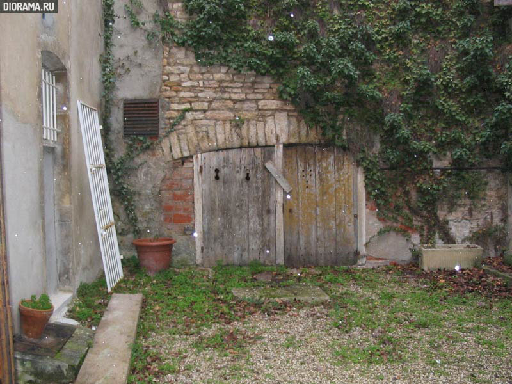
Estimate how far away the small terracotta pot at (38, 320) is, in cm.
330.5
